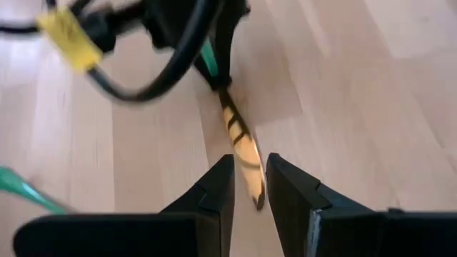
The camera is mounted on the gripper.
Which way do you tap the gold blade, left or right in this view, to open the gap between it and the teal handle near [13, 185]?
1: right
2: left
1: right
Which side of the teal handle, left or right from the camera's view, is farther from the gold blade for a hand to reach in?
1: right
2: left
2: left
